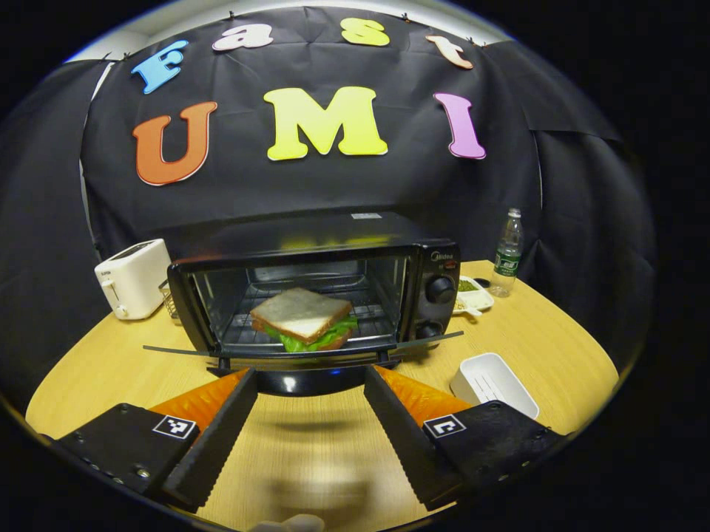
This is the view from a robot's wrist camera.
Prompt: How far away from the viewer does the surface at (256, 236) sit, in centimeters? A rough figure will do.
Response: 28 centimeters

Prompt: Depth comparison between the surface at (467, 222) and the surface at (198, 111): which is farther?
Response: The surface at (467, 222)

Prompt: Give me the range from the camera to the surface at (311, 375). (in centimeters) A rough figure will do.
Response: 14 centimeters

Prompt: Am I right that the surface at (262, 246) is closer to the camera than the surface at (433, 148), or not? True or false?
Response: True

